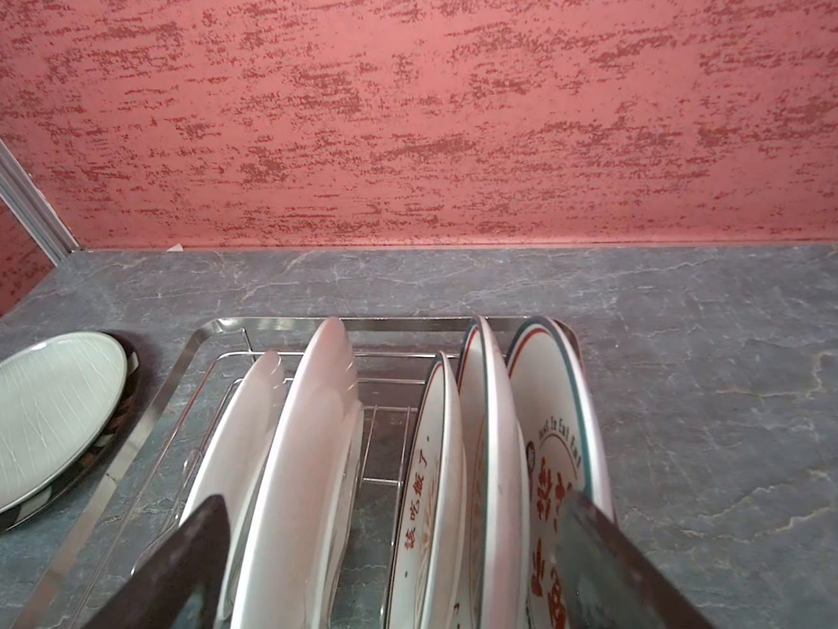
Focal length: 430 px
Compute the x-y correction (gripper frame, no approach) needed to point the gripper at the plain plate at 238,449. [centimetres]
Move 7.2 centimetres left and 8.3 centimetres down.

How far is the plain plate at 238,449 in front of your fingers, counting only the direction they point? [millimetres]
Around 95 millimetres to go.

